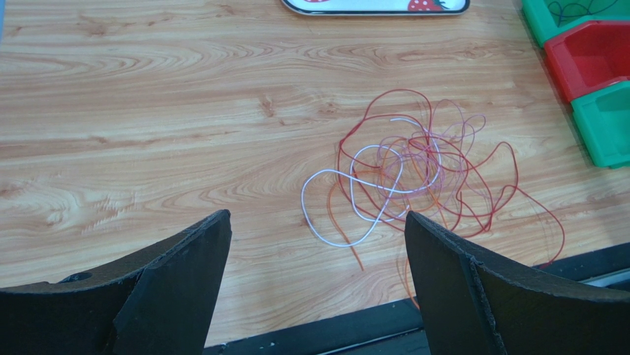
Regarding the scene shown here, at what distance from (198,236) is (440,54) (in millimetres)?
555

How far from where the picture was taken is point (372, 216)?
0.424m

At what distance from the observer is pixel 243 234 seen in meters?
0.384

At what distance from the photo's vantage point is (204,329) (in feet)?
0.377

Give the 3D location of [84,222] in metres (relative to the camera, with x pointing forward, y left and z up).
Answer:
(0.356, 0.264, -0.047)

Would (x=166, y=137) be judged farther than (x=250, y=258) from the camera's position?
Yes

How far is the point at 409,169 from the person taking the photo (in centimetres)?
45.8

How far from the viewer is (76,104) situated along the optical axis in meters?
0.398

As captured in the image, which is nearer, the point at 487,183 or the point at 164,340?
the point at 164,340

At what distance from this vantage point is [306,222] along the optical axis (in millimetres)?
404

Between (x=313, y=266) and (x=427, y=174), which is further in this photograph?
(x=427, y=174)

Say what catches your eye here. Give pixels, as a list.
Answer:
- cables (414,170)

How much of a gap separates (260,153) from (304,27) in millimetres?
231

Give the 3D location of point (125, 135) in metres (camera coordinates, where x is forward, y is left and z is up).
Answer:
(0.397, 0.243, 0.056)

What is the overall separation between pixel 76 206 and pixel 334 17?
45.7 centimetres

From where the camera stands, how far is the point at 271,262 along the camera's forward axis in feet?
1.246

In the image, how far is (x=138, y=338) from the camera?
0.073 m

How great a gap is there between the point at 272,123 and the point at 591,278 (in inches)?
20.10
